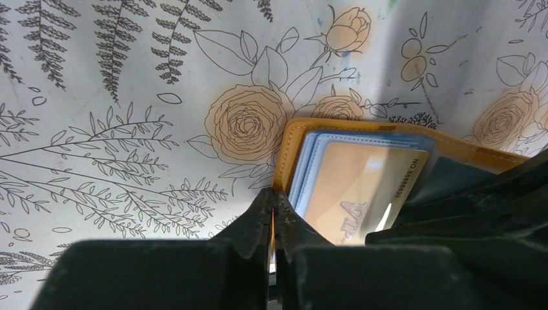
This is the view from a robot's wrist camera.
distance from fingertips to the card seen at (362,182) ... 5 cm
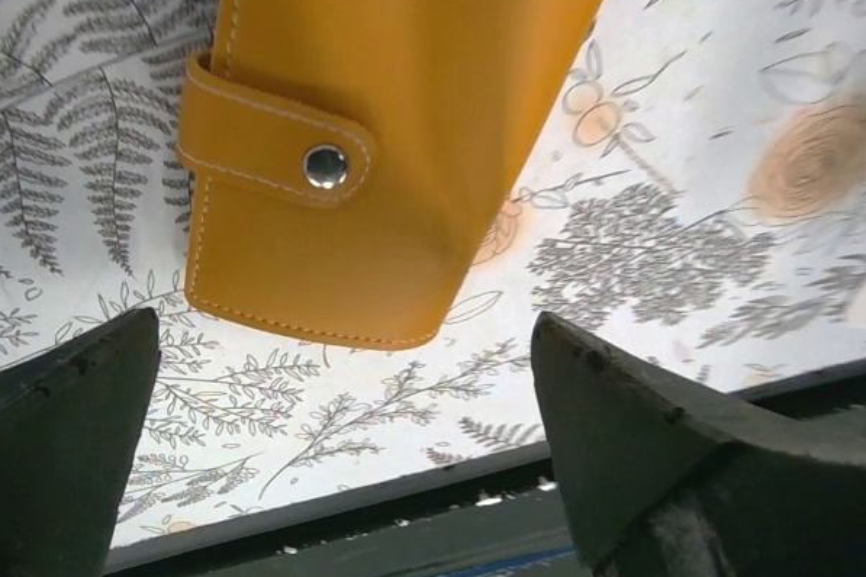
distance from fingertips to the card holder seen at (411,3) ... 7 cm
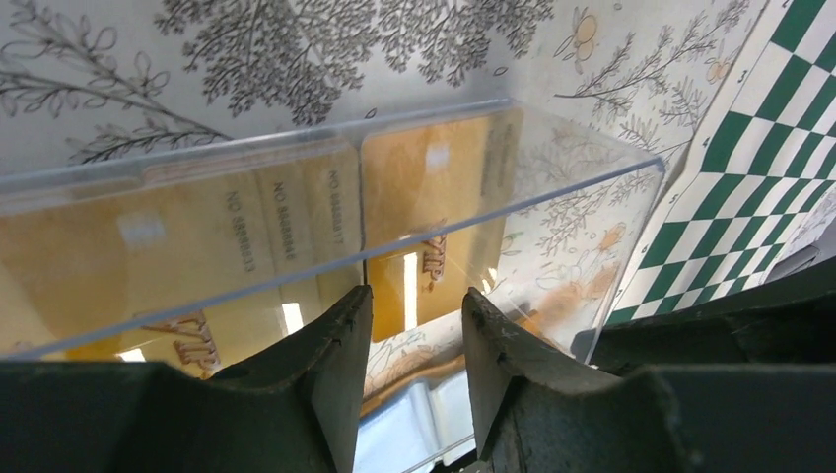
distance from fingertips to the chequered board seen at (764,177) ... 32 cm
